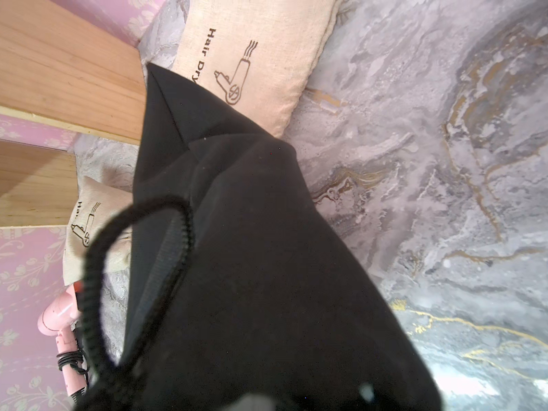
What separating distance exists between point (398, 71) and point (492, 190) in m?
0.104

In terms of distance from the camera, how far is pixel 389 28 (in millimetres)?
195

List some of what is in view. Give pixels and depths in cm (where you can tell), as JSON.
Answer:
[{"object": "pink hair dryer", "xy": [57, 321], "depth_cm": 48.2}, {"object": "black pouch", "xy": [262, 266]}]

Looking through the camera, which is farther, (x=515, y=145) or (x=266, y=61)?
(x=266, y=61)

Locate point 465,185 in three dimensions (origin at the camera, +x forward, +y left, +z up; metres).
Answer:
(0.169, -0.129, 0.013)

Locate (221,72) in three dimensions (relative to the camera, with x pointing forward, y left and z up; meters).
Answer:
(0.295, 0.070, 0.163)

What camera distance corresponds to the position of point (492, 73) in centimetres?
16.3

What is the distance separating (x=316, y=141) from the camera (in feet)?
0.740

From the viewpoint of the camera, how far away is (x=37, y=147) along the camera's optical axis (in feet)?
1.770

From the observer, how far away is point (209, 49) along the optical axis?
1.014 feet

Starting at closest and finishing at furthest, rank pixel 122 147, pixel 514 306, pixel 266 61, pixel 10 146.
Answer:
pixel 514 306, pixel 266 61, pixel 122 147, pixel 10 146

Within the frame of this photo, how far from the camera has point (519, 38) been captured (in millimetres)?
157

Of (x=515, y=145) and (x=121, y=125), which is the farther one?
(x=121, y=125)

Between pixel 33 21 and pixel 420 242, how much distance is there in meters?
0.514

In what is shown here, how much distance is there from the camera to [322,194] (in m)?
0.221

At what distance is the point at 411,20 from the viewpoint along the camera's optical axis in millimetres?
187

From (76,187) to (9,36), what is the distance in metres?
0.421
